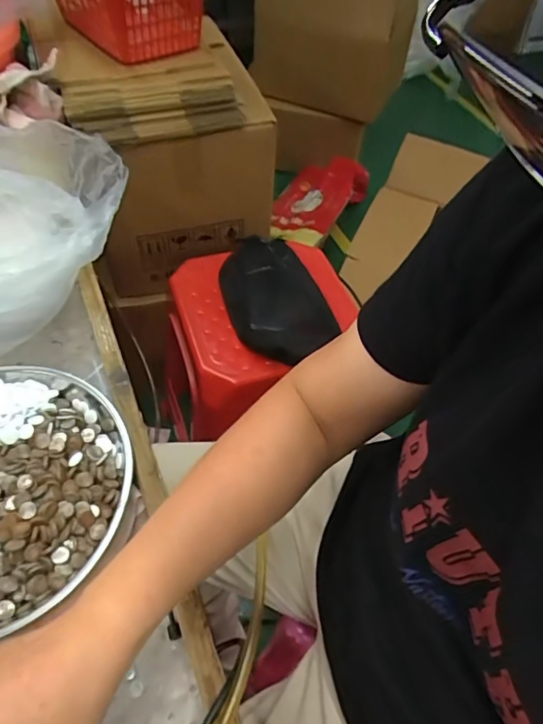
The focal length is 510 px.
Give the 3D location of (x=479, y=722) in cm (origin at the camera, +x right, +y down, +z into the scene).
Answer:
(11.7, 20.3, 28.4)

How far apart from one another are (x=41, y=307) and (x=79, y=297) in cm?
7.3

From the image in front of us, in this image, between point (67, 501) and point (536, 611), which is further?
point (67, 501)

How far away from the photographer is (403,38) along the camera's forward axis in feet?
4.817

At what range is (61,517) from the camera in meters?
0.388

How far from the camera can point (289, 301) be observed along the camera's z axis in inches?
28.53

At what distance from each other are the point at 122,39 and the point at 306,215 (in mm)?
834

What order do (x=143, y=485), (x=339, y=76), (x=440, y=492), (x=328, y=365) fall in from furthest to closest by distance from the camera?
1. (x=339, y=76)
2. (x=143, y=485)
3. (x=328, y=365)
4. (x=440, y=492)

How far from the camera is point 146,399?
44.27 inches

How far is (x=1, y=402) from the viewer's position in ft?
1.477

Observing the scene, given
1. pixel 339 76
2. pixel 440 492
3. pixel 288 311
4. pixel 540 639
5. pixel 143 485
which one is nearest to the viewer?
pixel 540 639

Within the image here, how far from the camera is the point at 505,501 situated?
0.247m

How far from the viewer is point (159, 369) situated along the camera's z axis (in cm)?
111.9

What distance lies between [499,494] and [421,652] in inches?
5.56

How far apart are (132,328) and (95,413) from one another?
59.3cm

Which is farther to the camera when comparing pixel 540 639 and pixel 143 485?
pixel 143 485

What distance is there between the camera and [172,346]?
1.101m

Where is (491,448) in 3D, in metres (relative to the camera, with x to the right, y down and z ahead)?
(0.109, 0.043, 0.250)

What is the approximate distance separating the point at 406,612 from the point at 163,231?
2.444 ft

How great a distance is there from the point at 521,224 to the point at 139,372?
0.937 meters

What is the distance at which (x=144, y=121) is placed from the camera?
72.4cm

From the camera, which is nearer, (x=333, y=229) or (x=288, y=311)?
(x=288, y=311)

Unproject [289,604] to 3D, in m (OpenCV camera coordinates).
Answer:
(0.019, 0.255, 0.532)
